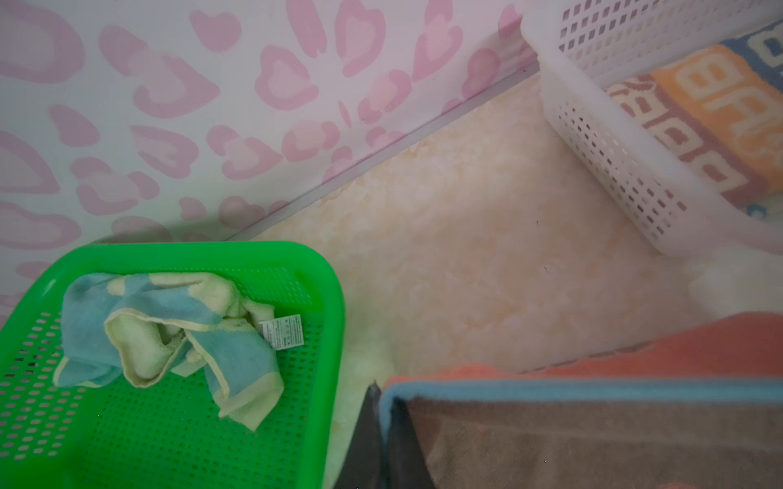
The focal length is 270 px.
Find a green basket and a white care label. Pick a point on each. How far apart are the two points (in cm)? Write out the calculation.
Green basket: at (118, 435), depth ≈ 29.9 cm
White care label: at (281, 331), depth ≈ 28.6 cm
Offset in the image plane ≈ 21.4 cm
Depth offset = 29.9 − 28.6 = 1.3 cm
Straight-line distance = √(offset in the image plane² + depth offset²) = √(21.4² + 1.3²) = 21.4 cm
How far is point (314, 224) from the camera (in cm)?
35.4
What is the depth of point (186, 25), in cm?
22.8
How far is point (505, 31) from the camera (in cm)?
34.2
